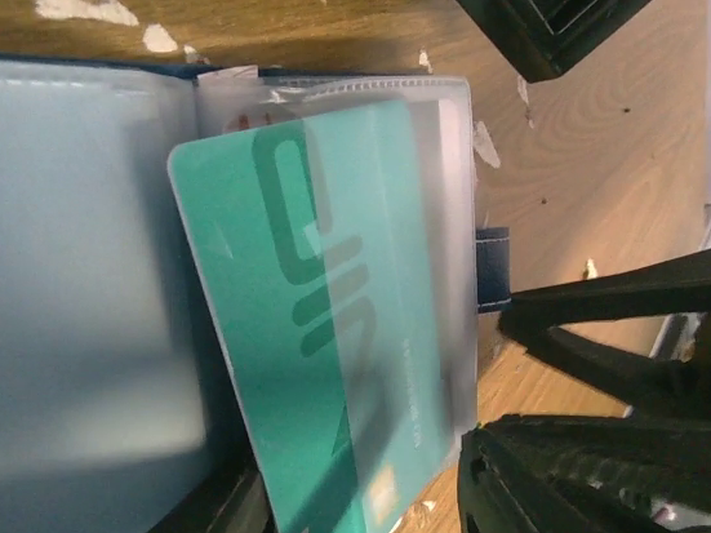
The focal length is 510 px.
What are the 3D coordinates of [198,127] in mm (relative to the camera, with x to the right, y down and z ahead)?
(-25, -22, 83)

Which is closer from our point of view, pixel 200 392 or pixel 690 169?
pixel 200 392

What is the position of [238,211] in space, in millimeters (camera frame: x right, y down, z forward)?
(-16, -7, 69)

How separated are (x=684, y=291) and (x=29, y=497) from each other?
0.474 ft

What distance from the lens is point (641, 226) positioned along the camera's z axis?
31.0cm

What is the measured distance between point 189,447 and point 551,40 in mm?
106

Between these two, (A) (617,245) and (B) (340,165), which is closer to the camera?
(B) (340,165)

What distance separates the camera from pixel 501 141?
0.541 ft

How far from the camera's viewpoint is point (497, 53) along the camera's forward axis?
15.9cm

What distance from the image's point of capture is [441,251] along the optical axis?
110 millimetres

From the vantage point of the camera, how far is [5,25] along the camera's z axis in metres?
0.065

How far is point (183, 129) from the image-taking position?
0.080 metres

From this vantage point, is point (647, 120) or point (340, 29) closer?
point (340, 29)

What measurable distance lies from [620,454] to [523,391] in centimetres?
10.0

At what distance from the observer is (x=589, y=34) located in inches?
4.24

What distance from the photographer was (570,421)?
0.105 meters

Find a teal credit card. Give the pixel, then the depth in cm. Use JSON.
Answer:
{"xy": [329, 341], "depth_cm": 8.4}

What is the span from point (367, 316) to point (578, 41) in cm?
7.6
